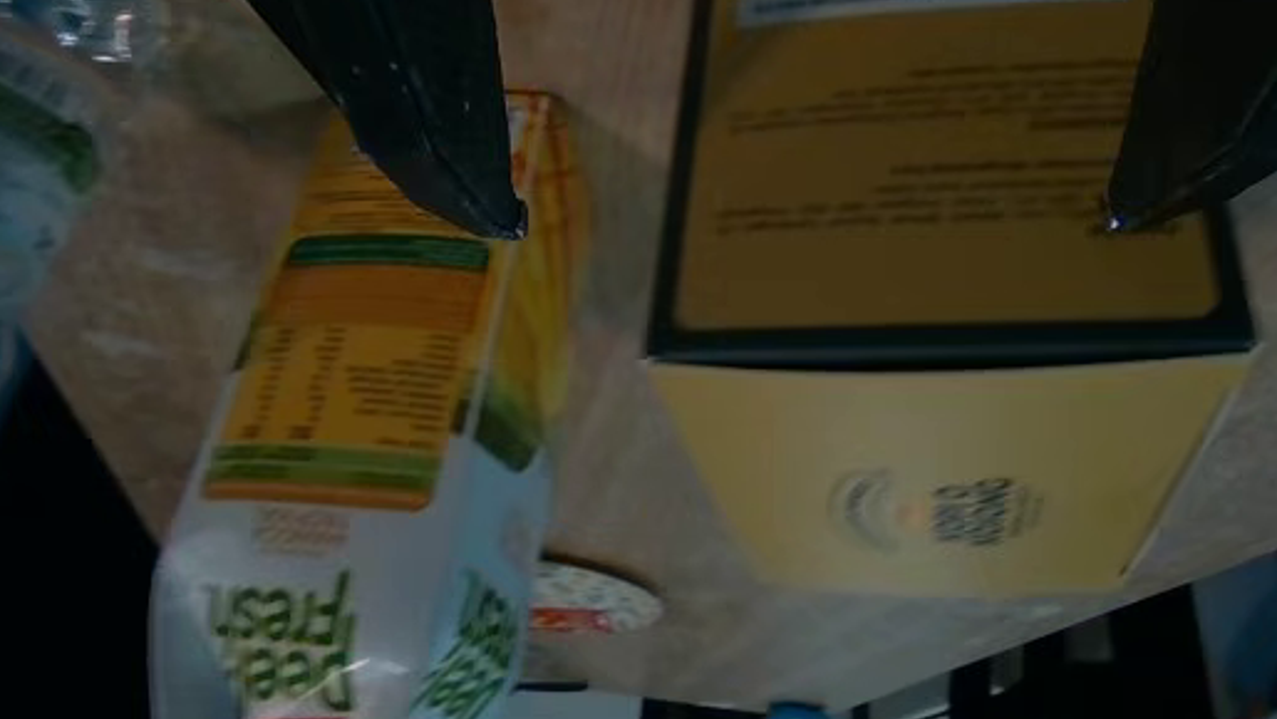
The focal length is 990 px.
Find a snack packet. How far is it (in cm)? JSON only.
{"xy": [343, 586], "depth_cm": 20.7}
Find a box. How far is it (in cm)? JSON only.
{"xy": [938, 388], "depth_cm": 14.0}
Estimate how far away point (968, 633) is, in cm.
71.9
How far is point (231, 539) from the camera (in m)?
0.21
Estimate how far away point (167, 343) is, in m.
0.42
